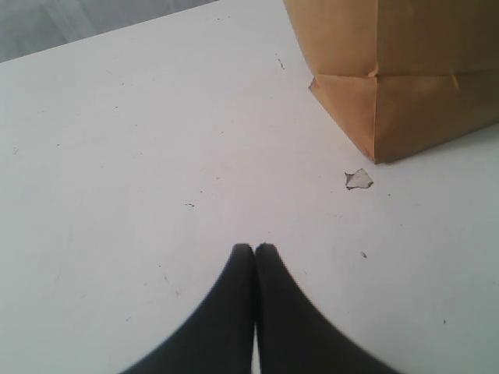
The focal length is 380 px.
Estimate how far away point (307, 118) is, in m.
0.373
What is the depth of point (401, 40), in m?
0.234
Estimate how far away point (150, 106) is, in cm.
45.6
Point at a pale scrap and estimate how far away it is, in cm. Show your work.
Pixel: (359, 179)
Opposite edges: (345, 180), (370, 177)
Apparent size = √((370 - 345)² + (180 - 177)²) = 25 px
Actual size ≈ 1.9 cm
Depth = focal length · actual size / apparent size = 380 · 1.9 / 25 = 28.9 cm
